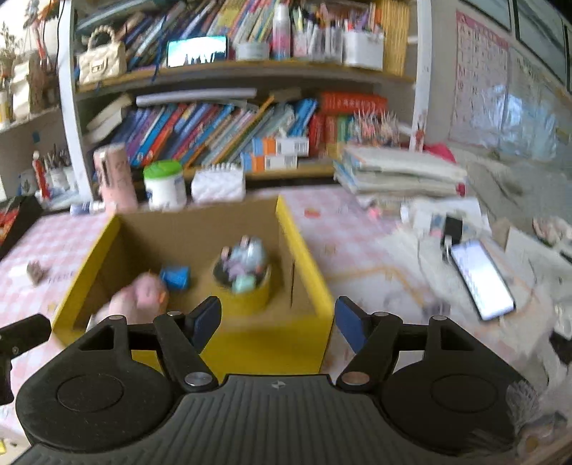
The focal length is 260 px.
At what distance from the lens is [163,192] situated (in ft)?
1.784

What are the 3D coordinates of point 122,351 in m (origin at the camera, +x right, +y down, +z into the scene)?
(-0.042, 0.031, 0.061)

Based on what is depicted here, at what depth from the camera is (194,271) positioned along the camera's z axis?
0.405 m

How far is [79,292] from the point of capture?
0.213 metres

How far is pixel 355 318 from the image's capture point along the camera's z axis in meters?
0.106

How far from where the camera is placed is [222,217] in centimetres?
36.7

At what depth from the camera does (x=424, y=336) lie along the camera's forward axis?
77 millimetres

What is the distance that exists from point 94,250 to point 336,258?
0.366 metres

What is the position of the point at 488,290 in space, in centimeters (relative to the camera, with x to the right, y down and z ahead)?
(34.4, 8.4, 32.5)

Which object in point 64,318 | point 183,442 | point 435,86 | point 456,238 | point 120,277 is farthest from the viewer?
point 435,86

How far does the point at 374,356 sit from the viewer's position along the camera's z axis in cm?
6.7

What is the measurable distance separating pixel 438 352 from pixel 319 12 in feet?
2.347

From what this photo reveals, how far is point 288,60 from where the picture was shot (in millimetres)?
543

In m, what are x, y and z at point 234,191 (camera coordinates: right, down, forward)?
(-0.094, -0.105, 0.598)

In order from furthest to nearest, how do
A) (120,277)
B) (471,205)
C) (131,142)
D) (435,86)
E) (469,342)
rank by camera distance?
(435,86)
(131,142)
(471,205)
(120,277)
(469,342)

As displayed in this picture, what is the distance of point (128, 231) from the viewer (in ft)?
1.138

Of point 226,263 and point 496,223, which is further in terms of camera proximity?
point 496,223

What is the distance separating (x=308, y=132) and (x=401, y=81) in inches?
12.62

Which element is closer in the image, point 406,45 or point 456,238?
point 456,238

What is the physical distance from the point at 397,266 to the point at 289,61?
20.22 inches

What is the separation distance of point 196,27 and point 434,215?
71.9cm

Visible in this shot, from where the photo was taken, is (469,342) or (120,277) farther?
(120,277)

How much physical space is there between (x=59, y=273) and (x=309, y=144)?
695 millimetres
